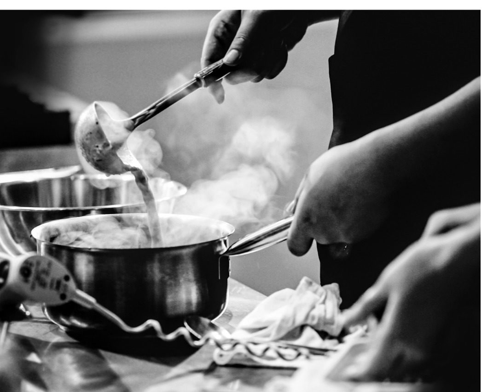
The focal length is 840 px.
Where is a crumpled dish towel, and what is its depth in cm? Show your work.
Position in the image: (287, 327)
Edge pixels: (217, 363), (340, 299)
Size in pixels = √((340 - 217)² + (363 - 299)²) = 139 px
Real size ≈ 12.8 cm
Depth = focal length × real size / size in pixels = 840 × 12.8 / 139 = 77.4 cm
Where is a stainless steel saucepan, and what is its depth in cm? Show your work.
Position in the image: (149, 269)
Edge pixels: (39, 253), (286, 236)
Size in pixels = √((286 - 39)² + (253 - 236)²) = 248 px
Real size ≈ 23.2 cm
Depth = focal length × real size / size in pixels = 840 × 23.2 / 248 = 78.6 cm
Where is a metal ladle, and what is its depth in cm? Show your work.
Position in the image: (115, 133)
Edge pixels: (82, 155), (227, 65)
Size in pixels = √((227 - 82)² + (155 - 65)²) = 171 px
Real size ≈ 18.0 cm
Depth = focal length × real size / size in pixels = 840 × 18.0 / 171 = 88.4 cm
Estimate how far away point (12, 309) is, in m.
0.78
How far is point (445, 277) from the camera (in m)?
0.69
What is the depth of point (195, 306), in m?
0.80
